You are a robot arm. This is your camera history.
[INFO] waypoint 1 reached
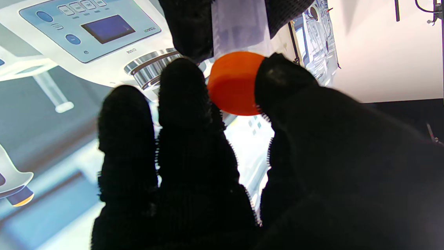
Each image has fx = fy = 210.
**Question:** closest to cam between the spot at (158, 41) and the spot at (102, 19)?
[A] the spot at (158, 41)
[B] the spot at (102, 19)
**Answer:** B

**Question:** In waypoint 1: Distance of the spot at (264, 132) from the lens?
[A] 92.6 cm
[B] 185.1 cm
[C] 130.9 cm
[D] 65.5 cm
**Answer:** C

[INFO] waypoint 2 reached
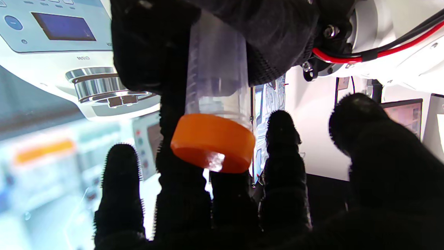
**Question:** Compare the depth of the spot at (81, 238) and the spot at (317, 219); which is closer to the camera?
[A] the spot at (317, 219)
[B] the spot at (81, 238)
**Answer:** B

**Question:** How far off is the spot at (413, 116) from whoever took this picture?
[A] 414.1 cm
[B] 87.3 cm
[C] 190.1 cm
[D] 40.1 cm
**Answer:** B

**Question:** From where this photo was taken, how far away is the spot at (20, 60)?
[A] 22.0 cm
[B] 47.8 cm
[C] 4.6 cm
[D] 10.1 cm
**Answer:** B

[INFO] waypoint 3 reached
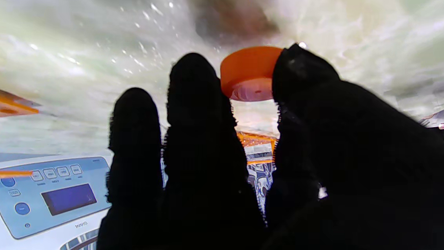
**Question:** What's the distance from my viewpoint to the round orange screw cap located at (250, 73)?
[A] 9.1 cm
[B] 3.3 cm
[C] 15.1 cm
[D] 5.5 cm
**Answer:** A

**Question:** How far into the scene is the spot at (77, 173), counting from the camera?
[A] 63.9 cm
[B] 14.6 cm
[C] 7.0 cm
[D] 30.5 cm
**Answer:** A

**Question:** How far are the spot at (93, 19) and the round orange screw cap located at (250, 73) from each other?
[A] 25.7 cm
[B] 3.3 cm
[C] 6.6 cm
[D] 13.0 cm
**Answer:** C

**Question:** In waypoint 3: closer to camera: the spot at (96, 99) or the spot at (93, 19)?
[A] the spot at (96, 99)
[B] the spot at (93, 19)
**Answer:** B

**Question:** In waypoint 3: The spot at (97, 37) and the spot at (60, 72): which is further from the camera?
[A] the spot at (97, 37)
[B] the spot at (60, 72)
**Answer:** B

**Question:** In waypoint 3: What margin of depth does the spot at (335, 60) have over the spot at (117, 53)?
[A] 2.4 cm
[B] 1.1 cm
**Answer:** A

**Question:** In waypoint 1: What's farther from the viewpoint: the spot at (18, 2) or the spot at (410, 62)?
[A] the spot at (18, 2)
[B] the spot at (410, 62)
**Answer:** B

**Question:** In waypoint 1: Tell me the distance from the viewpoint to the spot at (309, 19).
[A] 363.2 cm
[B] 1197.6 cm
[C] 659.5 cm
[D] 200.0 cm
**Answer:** D

